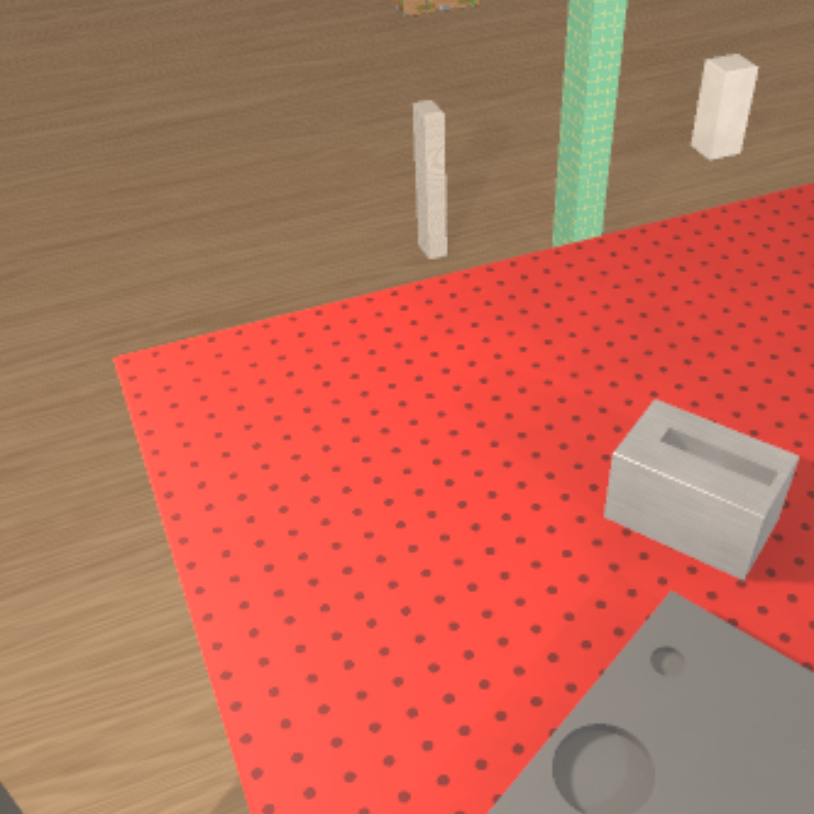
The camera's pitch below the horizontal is 42 deg.
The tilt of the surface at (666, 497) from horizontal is 90 deg.
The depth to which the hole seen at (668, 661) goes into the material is 0.4 centimetres.
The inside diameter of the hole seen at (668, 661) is 1.8 centimetres.
